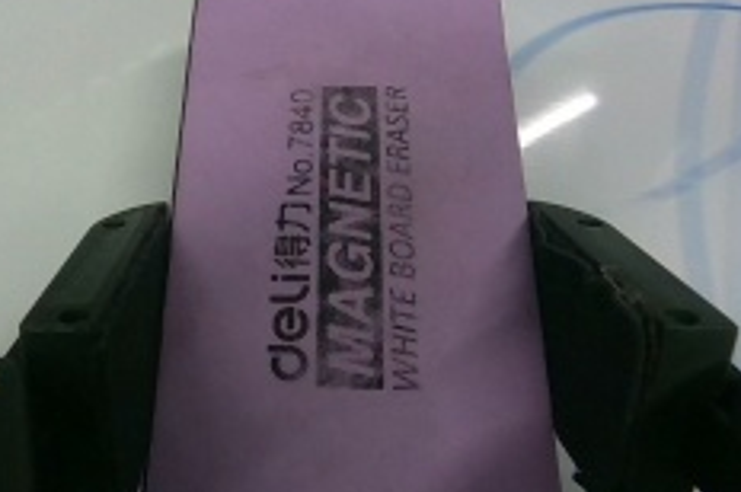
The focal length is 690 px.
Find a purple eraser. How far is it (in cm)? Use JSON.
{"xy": [356, 480], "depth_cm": 7.6}
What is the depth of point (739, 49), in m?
0.134
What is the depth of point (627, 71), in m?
0.135
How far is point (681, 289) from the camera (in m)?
0.072
